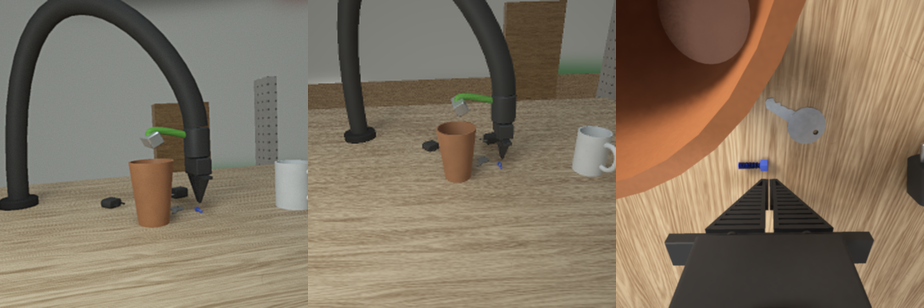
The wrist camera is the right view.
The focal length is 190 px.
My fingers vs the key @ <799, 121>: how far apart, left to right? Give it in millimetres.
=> 23 millimetres to the right
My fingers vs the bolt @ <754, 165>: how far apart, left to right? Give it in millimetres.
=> 11 millimetres to the left
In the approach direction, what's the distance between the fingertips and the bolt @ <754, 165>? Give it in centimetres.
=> 1 centimetre
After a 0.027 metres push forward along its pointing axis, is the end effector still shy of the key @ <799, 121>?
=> no
